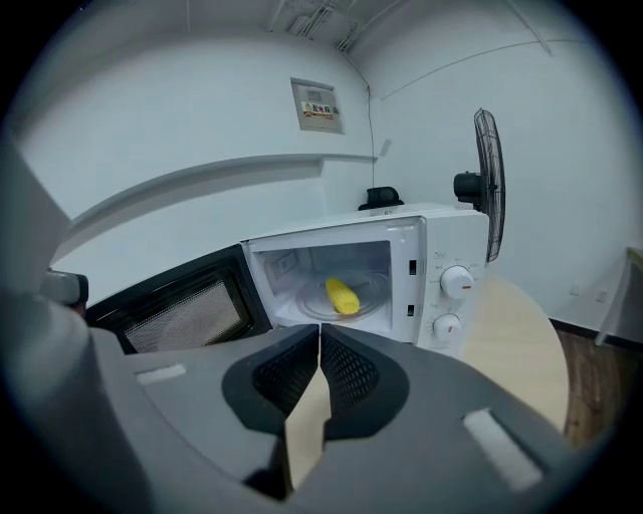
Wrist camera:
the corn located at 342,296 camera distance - 30.5 centimeters
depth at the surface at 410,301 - 22.0 centimeters
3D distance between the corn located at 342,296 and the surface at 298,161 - 121.5 centimeters
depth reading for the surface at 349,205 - 132.6 centimeters
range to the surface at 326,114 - 105.1 centimeters
